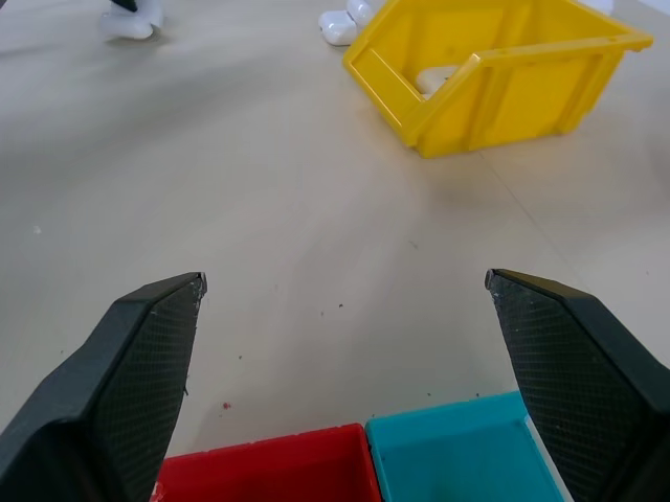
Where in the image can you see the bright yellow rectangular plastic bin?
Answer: (503, 72)
